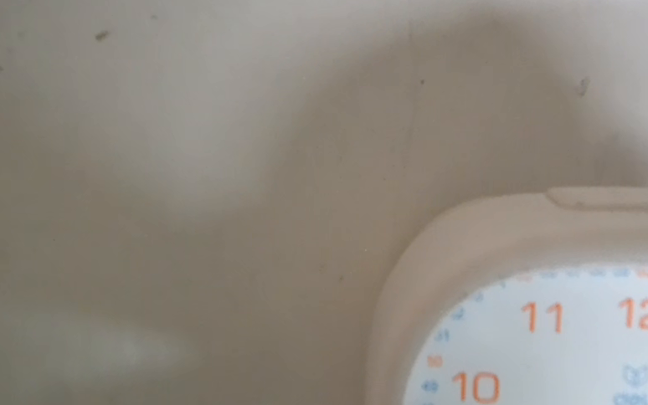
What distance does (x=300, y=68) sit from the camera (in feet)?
0.337

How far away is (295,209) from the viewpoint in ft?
0.355

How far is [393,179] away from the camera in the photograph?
11.4cm

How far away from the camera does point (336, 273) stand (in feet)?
0.375

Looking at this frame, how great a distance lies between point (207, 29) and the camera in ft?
0.316

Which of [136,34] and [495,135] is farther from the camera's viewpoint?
[495,135]

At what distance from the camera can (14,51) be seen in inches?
3.46

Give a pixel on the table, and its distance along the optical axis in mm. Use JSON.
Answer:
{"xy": [18, 6], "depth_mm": 87}

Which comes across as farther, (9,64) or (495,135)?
(495,135)

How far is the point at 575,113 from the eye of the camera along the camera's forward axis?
12.7 cm

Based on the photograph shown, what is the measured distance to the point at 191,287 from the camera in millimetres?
105

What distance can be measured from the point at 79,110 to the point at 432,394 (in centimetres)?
7.9

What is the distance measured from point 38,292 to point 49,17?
1.59 inches

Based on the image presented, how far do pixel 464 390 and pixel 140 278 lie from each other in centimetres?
6.4

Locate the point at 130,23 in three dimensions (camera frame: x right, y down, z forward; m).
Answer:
(-0.031, -0.027, 0.092)

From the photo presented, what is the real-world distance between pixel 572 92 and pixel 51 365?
116 mm

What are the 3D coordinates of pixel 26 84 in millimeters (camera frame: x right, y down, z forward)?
(-44, -17, 89)
